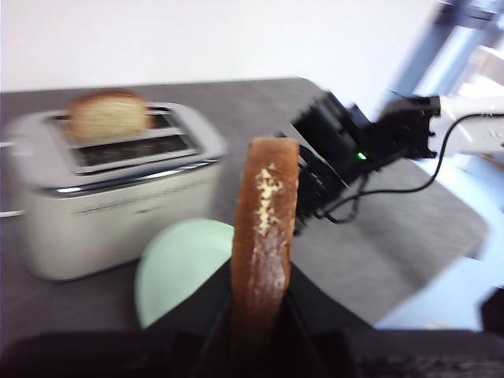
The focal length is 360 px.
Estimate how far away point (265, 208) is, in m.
0.093
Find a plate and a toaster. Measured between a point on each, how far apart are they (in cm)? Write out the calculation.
Plate: pixel (177, 268), depth: about 48.6 cm
Toaster: pixel (103, 198), depth: about 40.0 cm
Offset across the image: about 11.7 cm
Depth offset = 48.6 - 40.0 = 8.6 cm
Straight-line distance = sqrt(offset across the image^2 + depth offset^2) = sqrt(11.7^2 + 8.6^2) = 14.5 cm
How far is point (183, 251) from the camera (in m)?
0.500
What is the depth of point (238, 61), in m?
1.091
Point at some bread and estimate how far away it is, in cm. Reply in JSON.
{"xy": [264, 228], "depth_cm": 9.2}
